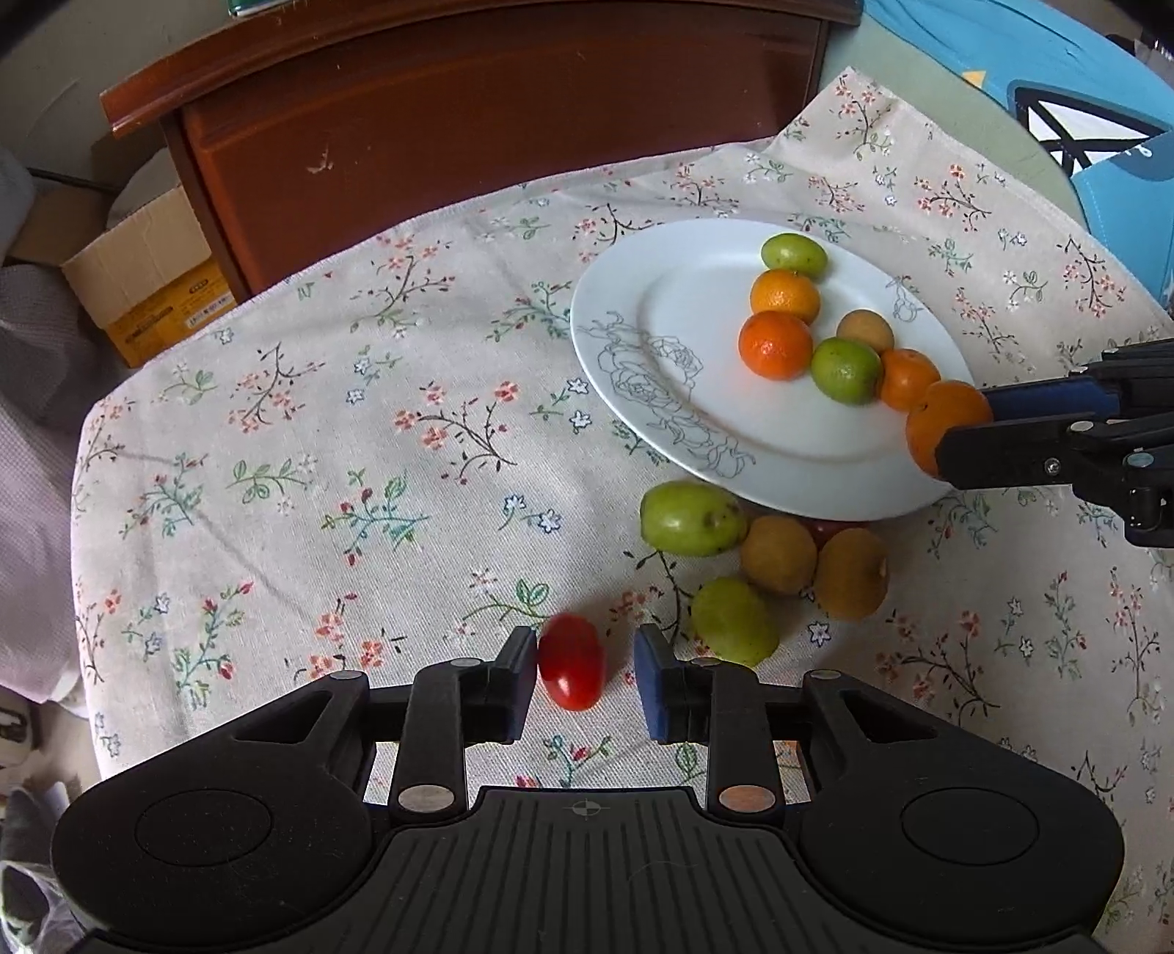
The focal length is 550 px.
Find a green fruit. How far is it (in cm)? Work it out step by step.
Pixel: (687, 518)
Endpoints: (640, 511), (746, 527)
Size in the image = √((746 - 640)² + (527 - 511)²) = 107 px
Real size ≈ 3.6 cm
Depth = focal length × real size / size in the image = 550 × 3.6 / 107 = 18.5 cm
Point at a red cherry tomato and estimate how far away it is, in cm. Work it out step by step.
Pixel: (572, 660)
Endpoints: (571, 613), (571, 710)
Size in the image = 710 - 613 = 97 px
Real size ≈ 3.1 cm
Depth = focal length × real size / size in the image = 550 × 3.1 / 97 = 17.6 cm
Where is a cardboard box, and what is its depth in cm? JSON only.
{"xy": [148, 282], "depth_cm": 29.4}
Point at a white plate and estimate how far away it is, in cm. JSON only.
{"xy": [662, 306], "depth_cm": 25.4}
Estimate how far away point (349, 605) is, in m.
0.18
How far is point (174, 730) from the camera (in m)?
0.15
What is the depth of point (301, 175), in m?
0.22
